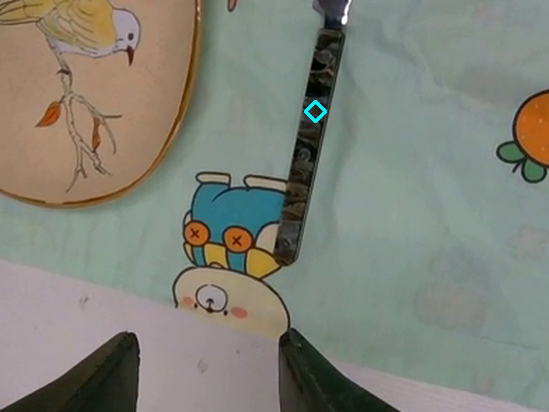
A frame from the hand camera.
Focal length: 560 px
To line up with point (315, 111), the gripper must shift right.
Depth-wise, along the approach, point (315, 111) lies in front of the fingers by 146 mm.
